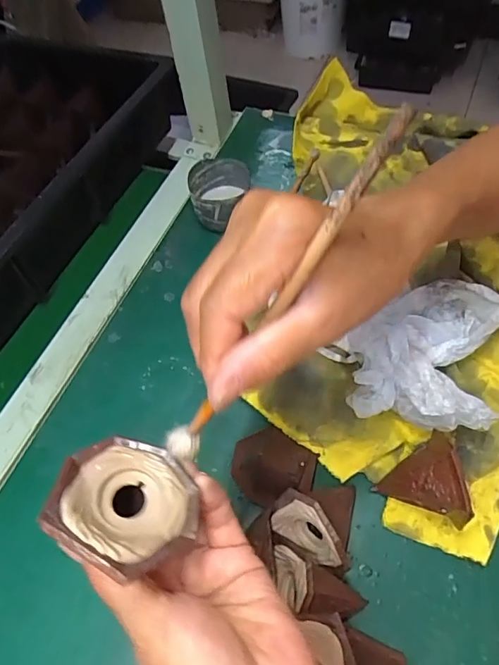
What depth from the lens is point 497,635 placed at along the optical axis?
310mm

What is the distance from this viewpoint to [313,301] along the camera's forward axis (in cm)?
18.8

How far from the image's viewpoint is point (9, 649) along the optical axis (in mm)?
332

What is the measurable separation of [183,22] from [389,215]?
0.421m

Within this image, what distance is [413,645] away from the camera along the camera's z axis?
1.029ft

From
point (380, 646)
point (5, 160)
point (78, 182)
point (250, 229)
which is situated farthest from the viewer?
point (5, 160)

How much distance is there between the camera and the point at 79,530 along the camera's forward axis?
187mm

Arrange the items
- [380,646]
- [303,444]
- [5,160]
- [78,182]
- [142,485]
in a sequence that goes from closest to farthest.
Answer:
[142,485] < [380,646] < [303,444] < [78,182] < [5,160]

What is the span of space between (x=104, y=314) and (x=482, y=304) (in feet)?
1.148

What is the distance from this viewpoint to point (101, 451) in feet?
0.730

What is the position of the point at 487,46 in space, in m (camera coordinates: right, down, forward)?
(1.006, -1.211, 1.974)

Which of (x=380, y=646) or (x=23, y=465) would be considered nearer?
(x=380, y=646)

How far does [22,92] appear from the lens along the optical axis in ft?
2.160

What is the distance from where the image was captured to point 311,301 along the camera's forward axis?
0.188 metres

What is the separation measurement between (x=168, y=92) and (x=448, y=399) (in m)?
0.572

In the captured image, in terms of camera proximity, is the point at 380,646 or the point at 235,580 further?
the point at 380,646

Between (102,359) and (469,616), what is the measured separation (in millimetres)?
361

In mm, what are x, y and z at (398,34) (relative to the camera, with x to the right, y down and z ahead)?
(633, -1268, 1984)

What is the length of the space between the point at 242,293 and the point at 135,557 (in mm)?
115

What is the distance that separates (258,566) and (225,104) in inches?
22.21

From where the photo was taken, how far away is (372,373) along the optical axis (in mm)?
353

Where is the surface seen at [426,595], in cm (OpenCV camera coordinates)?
(12.4, 18.5, 32.8)

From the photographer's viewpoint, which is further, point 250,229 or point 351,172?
point 351,172
